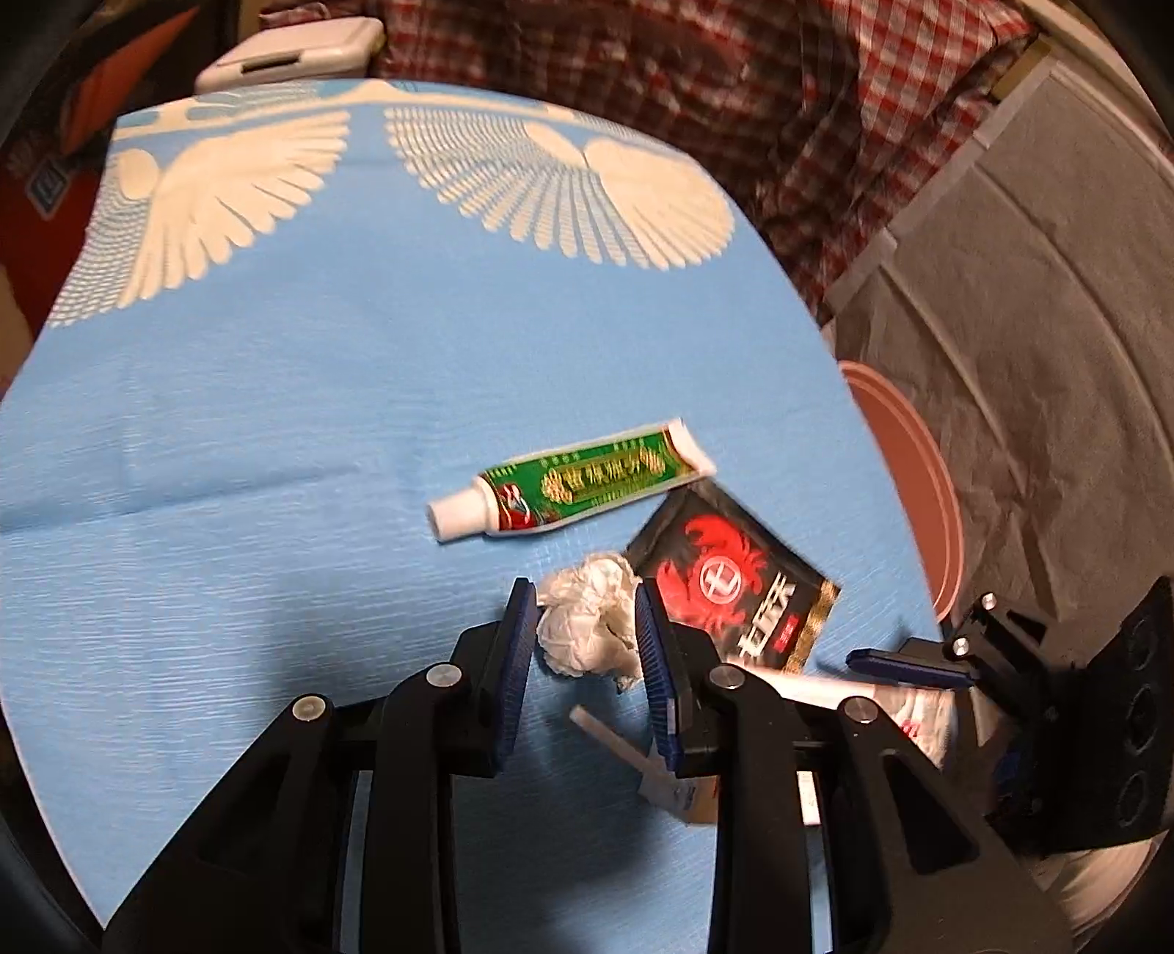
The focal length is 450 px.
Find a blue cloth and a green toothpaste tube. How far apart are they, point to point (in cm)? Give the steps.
Blue cloth: pixel (234, 425), depth ≈ 12.0 cm
Green toothpaste tube: pixel (564, 485), depth ≈ 15.3 cm
Difference across the image ≈ 11.6 cm
Depth difference = 15.3 - 12.0 = 3.3 cm
Distance = √(difference across the image² + depth difference²) = √(11.6² + 3.3²) = 12.1 cm
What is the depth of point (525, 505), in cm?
14.3
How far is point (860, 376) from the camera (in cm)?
36.9
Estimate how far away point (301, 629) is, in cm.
10.9
